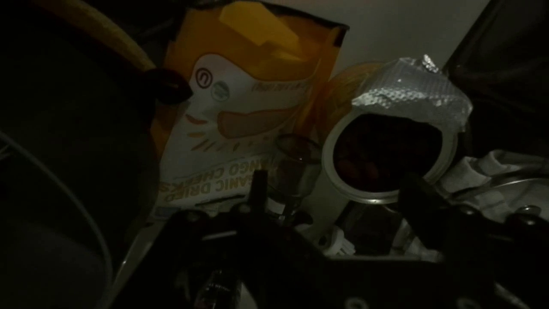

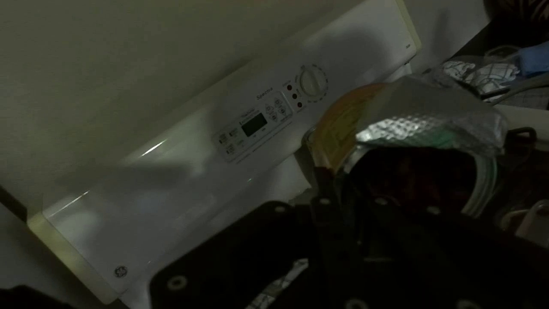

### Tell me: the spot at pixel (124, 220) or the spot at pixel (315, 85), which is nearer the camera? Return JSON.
{"value": "spot at pixel (124, 220)"}

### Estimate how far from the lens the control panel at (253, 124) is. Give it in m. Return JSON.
{"value_m": 0.528}

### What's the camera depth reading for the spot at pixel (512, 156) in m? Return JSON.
{"value_m": 0.537}

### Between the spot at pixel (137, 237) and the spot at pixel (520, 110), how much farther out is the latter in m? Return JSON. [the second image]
{"value_m": 0.122}

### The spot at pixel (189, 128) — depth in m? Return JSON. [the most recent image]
{"value_m": 0.485}

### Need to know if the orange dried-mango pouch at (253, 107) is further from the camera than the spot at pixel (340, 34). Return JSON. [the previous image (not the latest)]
{"value": false}

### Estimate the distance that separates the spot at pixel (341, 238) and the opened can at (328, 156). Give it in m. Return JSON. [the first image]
{"value_m": 0.123}

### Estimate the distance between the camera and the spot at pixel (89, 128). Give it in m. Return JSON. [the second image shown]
{"value_m": 0.561}

